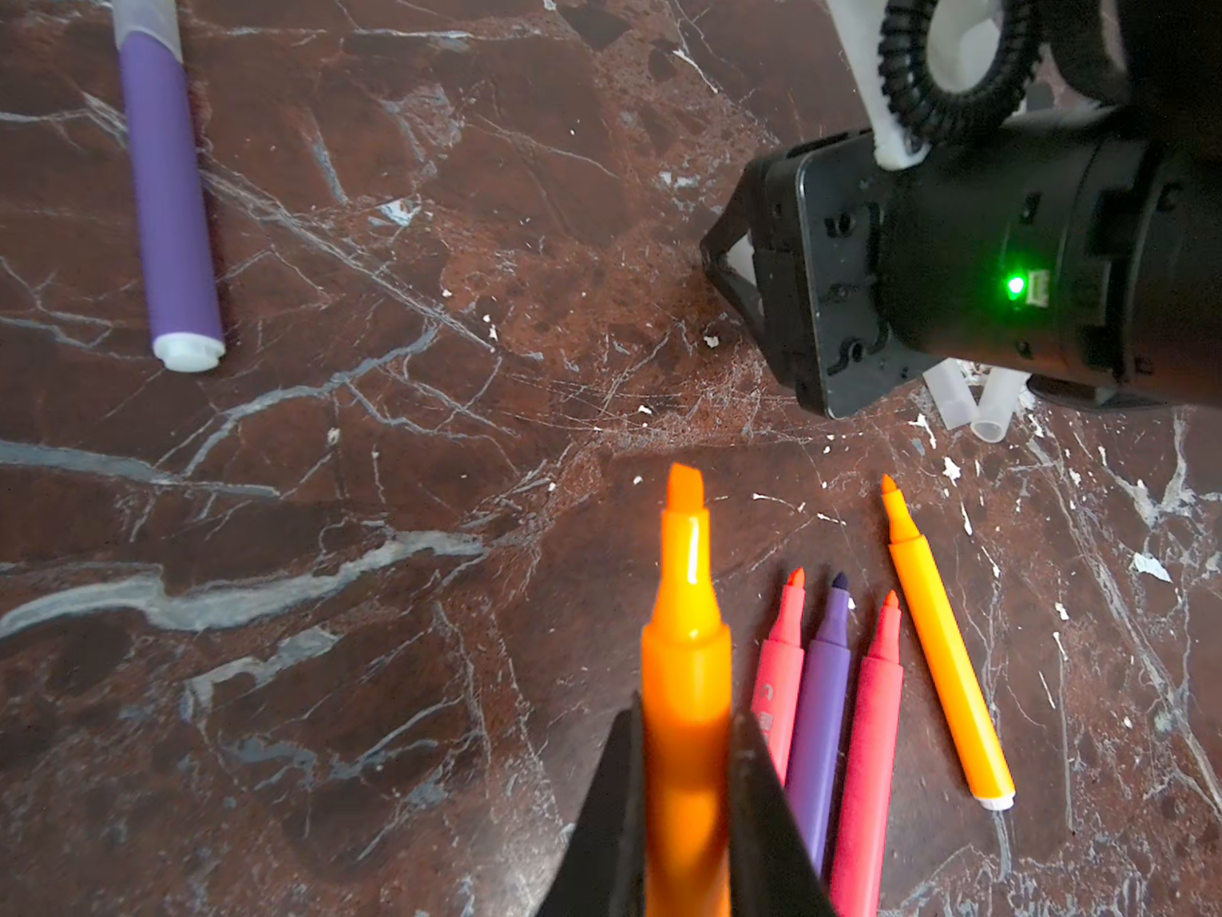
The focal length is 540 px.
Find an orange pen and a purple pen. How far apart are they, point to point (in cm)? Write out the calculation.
Orange pen: at (684, 645), depth ~ 8.2 cm
Purple pen: at (162, 143), depth ~ 16.0 cm
Offset across the image ~ 19.2 cm
Depth offset = 16.0 - 8.2 = 7.8 cm
Distance = sqrt(offset across the image**2 + depth offset**2) = sqrt(19.2**2 + 7.8**2) = 20.7 cm
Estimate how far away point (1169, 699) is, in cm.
26.2
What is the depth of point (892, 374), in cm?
15.8
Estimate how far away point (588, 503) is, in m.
0.189
